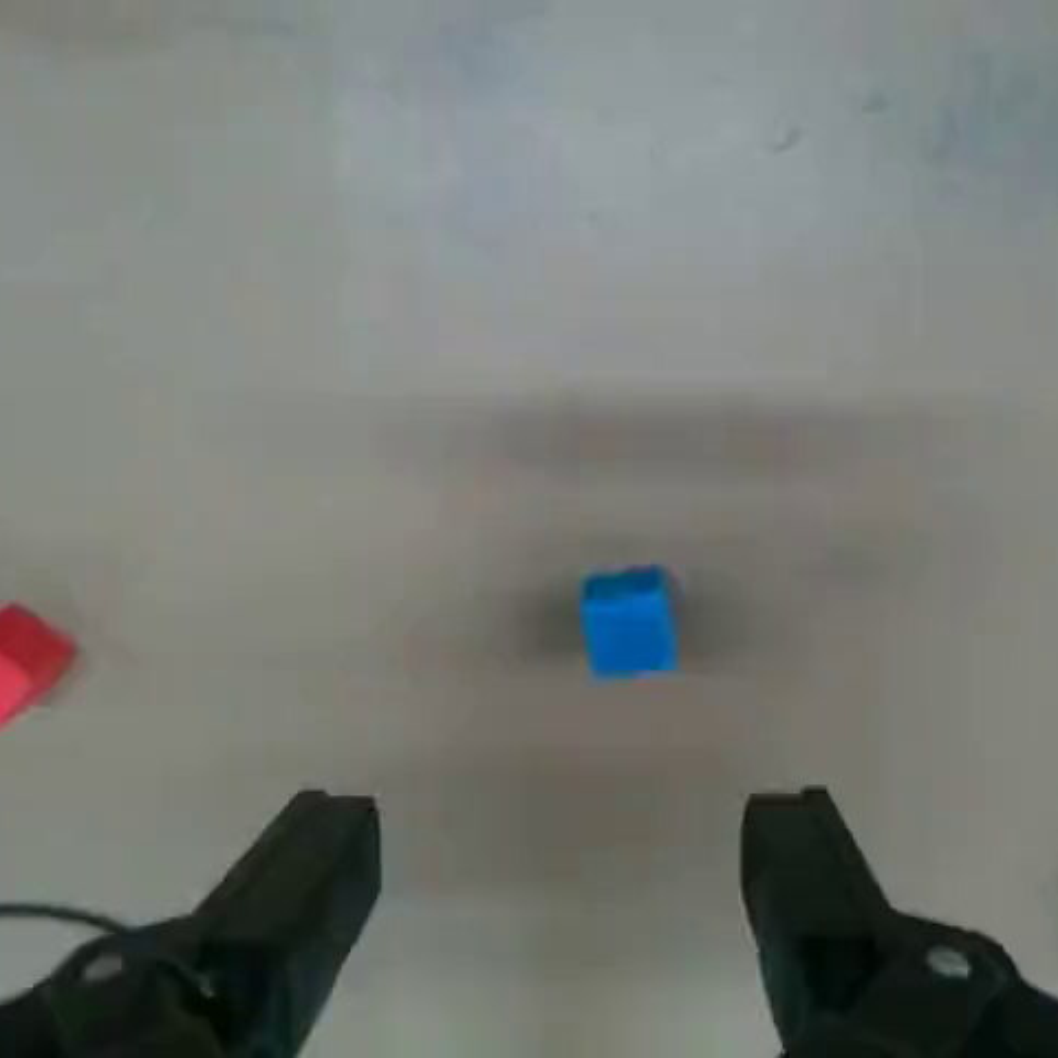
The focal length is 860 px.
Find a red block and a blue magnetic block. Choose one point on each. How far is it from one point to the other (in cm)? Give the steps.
Red block: pixel (1, 662), depth ≈ 36.6 cm
Blue magnetic block: pixel (627, 607), depth ≈ 35.9 cm
Gap in the image plane ≈ 27.2 cm
Depth gap = 36.6 - 35.9 = 0.7 cm
Straight-line distance = sqrt(gap in the image plane^2 + depth gap^2) = sqrt(27.2^2 + 0.7^2) = 27.2 cm
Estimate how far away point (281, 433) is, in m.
0.371
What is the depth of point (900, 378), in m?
0.365
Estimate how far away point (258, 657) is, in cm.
40.2
